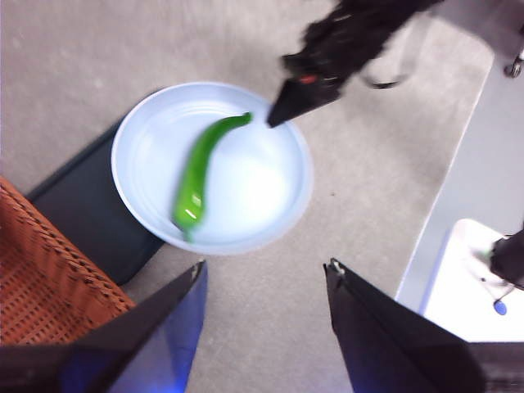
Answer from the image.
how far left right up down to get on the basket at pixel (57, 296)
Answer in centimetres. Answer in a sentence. Relative to where the gripper currently aims, the basket lies 21.6 cm to the left and 15.8 cm down.
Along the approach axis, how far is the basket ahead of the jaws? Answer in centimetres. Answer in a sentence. In the pointing direction, the distance still to close between the jaws and the basket is 20.8 cm.
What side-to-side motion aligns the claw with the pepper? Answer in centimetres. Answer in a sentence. Lining my fingers up with the pepper takes a sideways move of 9.3 cm to the left.
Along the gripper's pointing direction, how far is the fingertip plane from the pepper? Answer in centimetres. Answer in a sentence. For the fingertips to be even with the pepper, the arm must advance 29.2 cm.
